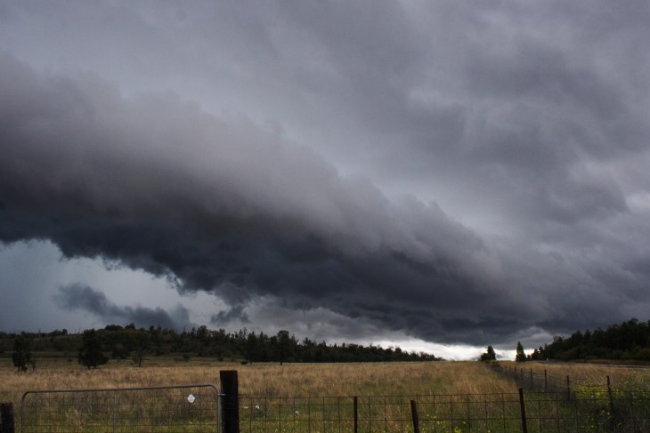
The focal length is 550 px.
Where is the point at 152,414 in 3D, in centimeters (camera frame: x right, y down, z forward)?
(-569, 658, 1805)

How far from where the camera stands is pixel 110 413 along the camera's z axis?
59.1 ft

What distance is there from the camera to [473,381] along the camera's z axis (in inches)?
1207

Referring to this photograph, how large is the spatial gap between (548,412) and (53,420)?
14776 millimetres

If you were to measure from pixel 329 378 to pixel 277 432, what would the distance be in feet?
76.1

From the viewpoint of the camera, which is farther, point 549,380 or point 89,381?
point 89,381

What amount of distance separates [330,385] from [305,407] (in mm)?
9827

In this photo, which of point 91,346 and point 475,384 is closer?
point 475,384

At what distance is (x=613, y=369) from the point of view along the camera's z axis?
34.1 metres

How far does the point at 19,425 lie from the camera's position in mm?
15392

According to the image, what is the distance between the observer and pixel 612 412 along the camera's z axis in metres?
13.9

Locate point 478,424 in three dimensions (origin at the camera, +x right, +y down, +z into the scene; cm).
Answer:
(420, 572, 1510)

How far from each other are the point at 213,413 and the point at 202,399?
3005 millimetres

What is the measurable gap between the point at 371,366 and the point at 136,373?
99.7 feet

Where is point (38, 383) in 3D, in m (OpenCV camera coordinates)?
(-16.27, 9.55, 30.99)

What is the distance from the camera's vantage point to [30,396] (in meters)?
23.0

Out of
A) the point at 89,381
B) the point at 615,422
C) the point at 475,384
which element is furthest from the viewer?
the point at 89,381

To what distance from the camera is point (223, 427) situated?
9255 millimetres

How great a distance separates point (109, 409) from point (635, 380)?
61.4ft

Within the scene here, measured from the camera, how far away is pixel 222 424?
9.43 metres

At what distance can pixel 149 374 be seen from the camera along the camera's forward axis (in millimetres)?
42853

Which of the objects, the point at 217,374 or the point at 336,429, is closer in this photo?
the point at 336,429

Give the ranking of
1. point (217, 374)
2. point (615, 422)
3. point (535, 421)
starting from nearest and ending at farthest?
point (615, 422) → point (535, 421) → point (217, 374)
